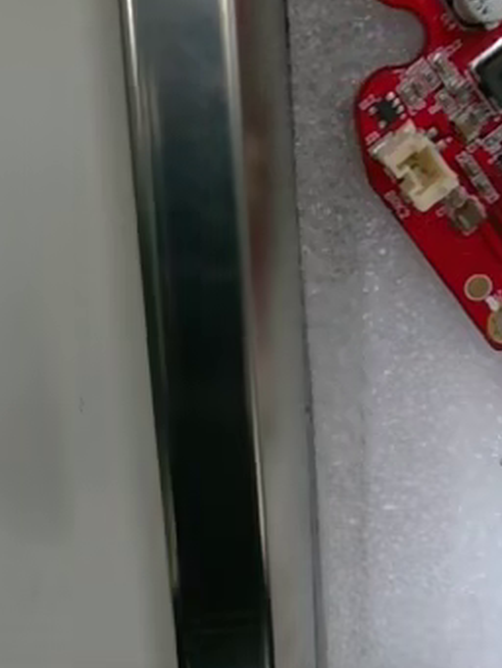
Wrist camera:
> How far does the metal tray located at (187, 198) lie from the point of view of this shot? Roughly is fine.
Roughly 8 centimetres.
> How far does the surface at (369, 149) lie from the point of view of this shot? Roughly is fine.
Roughly 9 centimetres.
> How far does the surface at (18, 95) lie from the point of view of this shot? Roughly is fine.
Roughly 11 centimetres.
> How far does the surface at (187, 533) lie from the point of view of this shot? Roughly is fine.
Roughly 9 centimetres.
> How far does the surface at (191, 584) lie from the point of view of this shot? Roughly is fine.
Roughly 9 centimetres.
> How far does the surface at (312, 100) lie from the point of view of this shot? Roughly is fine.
Roughly 9 centimetres.
